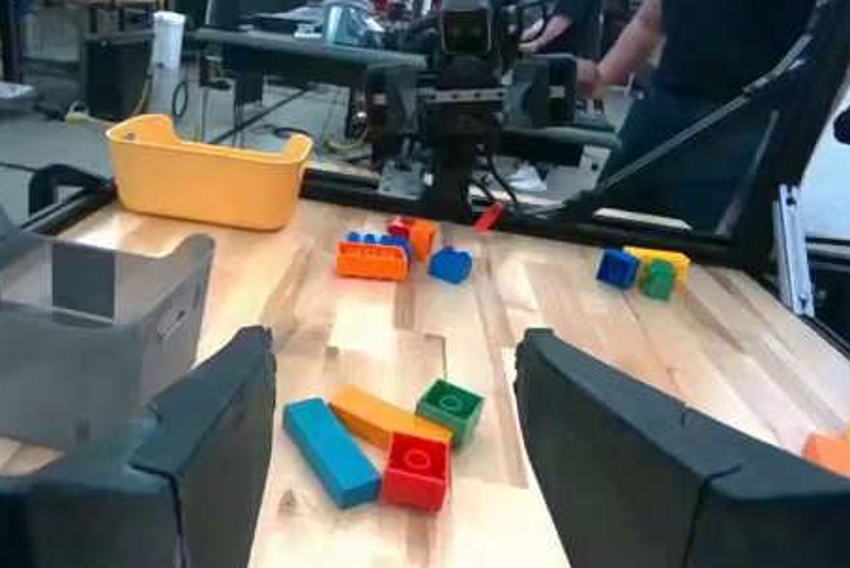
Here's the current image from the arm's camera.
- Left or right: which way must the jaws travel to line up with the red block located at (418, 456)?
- right
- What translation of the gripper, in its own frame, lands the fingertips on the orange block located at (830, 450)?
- right 301 millimeters, down 197 millimeters and forward 221 millimeters
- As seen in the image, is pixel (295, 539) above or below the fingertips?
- below
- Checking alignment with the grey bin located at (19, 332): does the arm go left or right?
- left
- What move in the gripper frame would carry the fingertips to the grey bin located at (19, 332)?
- left 162 millimeters, down 79 millimeters and forward 156 millimeters
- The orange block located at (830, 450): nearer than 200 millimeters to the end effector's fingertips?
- no
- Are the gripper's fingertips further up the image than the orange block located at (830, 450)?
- yes
